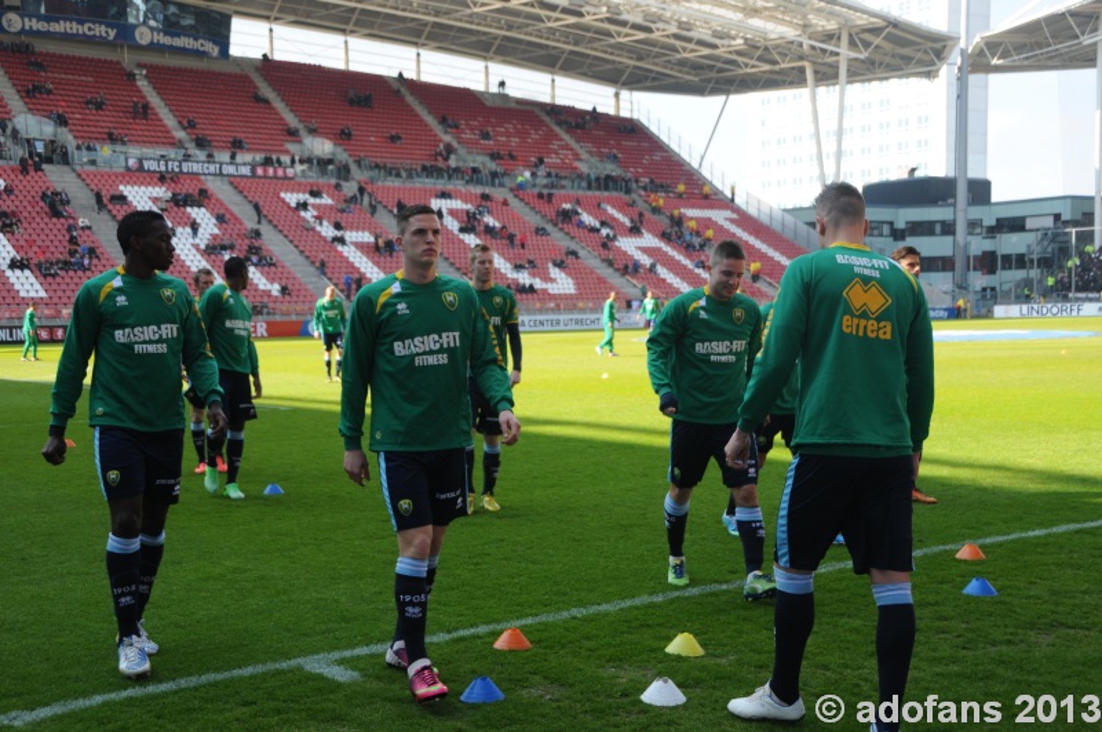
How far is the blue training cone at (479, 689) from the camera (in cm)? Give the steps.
Opposite edges: (460, 696), (504, 696)
True span ≈ 20.3 cm
Apparent span = 504 − 460 = 44 px
Focal length ≈ 1130 px
Distance from the camera = focal length × true span / apparent span = 1130 × 20.3 / 44 = 521.3 cm
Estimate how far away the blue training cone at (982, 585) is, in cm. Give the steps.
Opposite edges: (962, 590), (997, 591)
True span ≈ 21.2 cm
Apparent span = √((997 − 962)² + (591 − 590)²) = 35 px
Distance from the camera = focal length × true span / apparent span = 1130 × 21.2 / 35 = 684.5 cm
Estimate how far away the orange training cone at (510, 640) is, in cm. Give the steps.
Opposite edges: (492, 645), (531, 644)
True span ≈ 20.7 cm
Apparent span = √((531 − 492)² + (645 − 644)²) = 39 px
Distance from the camera = focal length × true span / apparent span = 1130 × 20.7 / 39 = 599.8 cm
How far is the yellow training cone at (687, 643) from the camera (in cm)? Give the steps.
Opposite edges: (665, 648), (705, 652)
True span ≈ 20.9 cm
Apparent span = √((705 − 665)² + (652 − 648)²) = 40 px
Distance from the camera = focal length × true span / apparent span = 1130 × 20.9 / 40 = 590.4 cm
